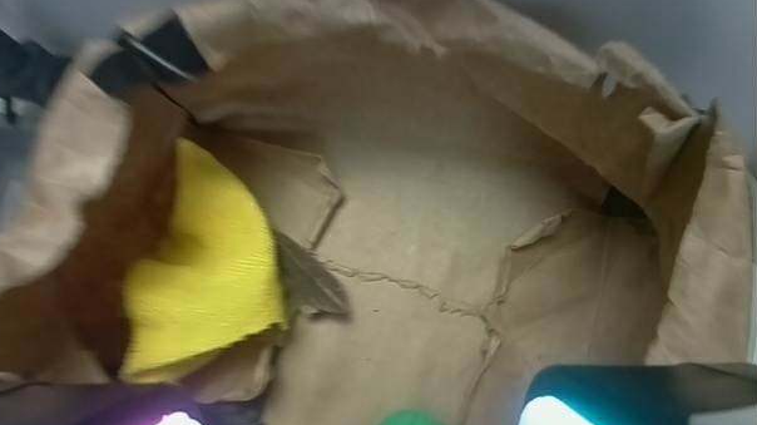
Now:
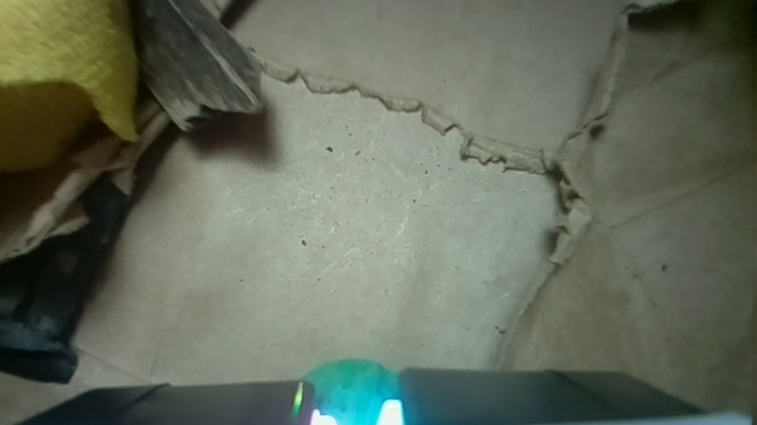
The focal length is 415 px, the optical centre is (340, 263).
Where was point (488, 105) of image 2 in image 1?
[450, 282]
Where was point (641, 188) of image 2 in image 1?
[525, 322]
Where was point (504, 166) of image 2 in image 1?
[460, 313]
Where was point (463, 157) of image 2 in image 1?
[440, 310]
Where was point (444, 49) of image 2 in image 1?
[426, 252]
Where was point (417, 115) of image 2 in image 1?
[417, 290]
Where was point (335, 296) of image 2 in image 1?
[387, 384]
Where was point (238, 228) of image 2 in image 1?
[336, 355]
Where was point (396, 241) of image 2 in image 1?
[413, 355]
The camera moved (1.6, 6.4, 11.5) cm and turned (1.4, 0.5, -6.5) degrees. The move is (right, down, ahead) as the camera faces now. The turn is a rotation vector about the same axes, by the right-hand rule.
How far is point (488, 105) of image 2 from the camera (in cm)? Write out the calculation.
Same point in image 1: (450, 282)
Lens distortion: small
With the camera's turn undone = (450, 282) rotated by (-1.4, -0.5, 6.5) degrees = (443, 304)
Disparity in y = 304 - 105 = 199 px
Pixels from centre = 304 - 263 = 41 px
Depth = (focal length * move down - pixels from centre * move ahead) / disparity = (415 * 6.4 - 41 * 11.5) / 199 = (2656 - 471.5) / 199 = 2184.5 / 199 = 11.0 cm
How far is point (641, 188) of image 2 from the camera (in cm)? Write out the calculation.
Same point in image 1: (525, 322)
Lens distortion: too large to triangulate
Depth: about 9.6 cm
